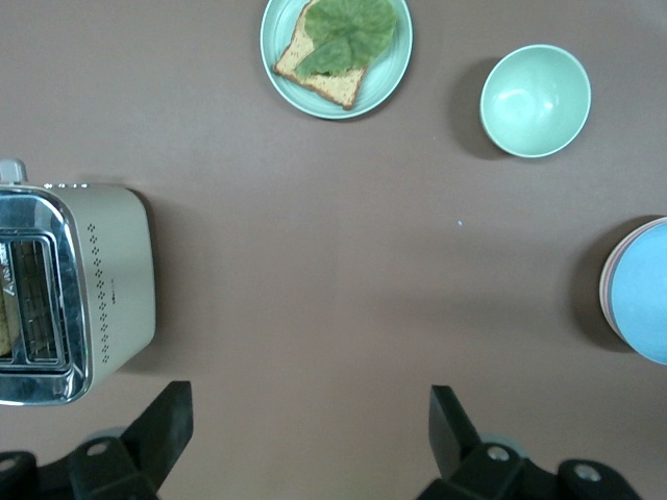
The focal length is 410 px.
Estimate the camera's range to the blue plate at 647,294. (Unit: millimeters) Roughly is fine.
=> 551 mm
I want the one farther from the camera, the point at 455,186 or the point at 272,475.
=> the point at 272,475
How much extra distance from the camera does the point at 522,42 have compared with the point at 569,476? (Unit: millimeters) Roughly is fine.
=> 443 mm
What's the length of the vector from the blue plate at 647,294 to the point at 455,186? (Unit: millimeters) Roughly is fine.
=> 301 mm
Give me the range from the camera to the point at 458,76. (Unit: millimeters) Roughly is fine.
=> 547 mm
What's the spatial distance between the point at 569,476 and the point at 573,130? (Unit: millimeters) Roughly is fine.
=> 539 mm
